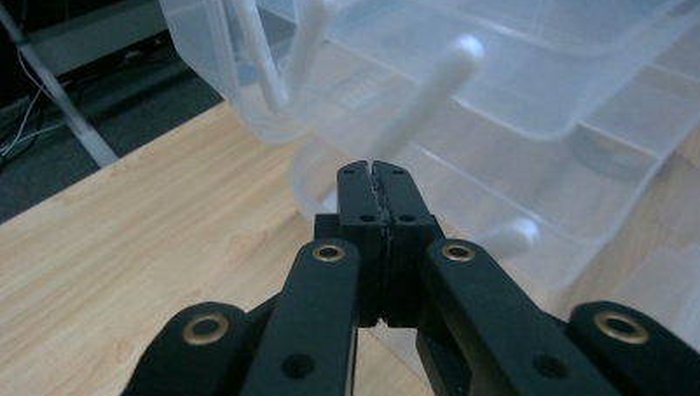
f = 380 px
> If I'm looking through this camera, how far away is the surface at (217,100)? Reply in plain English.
1.57 meters from the camera.
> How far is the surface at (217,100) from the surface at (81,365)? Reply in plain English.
Roughly 1.48 meters.
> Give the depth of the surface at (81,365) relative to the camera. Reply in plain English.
It's 0.24 meters away.
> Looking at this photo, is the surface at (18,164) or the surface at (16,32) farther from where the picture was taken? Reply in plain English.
It would be the surface at (18,164).
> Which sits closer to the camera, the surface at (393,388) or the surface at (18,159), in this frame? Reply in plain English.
The surface at (393,388) is in front.
